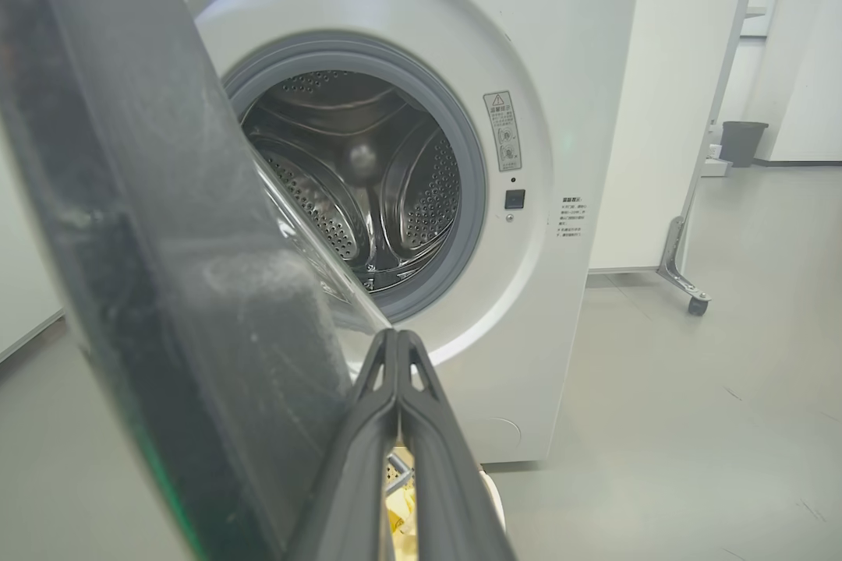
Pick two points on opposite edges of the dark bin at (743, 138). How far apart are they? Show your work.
Physical size ≈ 30.6 cm
Edge pixels: (740, 167), (745, 122)
Apparent size = √((745 − 740)² + (167 − 122)²) = 45 px
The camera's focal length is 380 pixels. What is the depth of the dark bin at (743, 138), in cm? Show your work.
Distance = focal length × physical size ÷ apparent size = 380 × 30.6 ÷ 45 = 258.4 cm
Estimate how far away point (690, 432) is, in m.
0.708
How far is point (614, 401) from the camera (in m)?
0.791
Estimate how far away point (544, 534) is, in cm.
56.4
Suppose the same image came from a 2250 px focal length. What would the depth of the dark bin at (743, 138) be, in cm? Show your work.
Distance = focal length × physical size ÷ apparent size = 2250 × 30.6 ÷ 45 = 1530.0 cm
